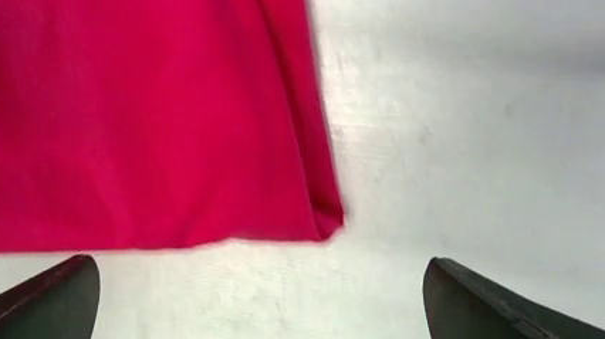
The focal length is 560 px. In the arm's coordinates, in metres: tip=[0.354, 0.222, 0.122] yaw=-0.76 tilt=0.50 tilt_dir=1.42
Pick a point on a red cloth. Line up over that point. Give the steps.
Red cloth: pixel (101, 3)
Where the gripper would land: (331, 119)
Offset right in the picture ≈ -0.097 m
Offset up in the picture ≈ 0.048 m
Picture right, in the arm's axes = (cos(yaw), sin(yaw)) = (cos(-0.76), sin(-0.76)) = (0.725, -0.689)
Picture up, in the arm's axes = (-sin(yaw), cos(yaw)) = (0.689, 0.725)
Move = offset right × picture right + offset up × picture up = -0.097 × (0.725, -0.689) + 0.048 × (0.689, 0.725) = (-0.037, 0.102) m
Goal = tip + move = (0.354, 0.222) + (-0.037, 0.102) = (0.317, 0.324) m
Length of the move = √((-0.037)² + 0.102²) = 0.109 m
Lined up already (within 0.02 m)? 0.109 ≥ 0.02, so no
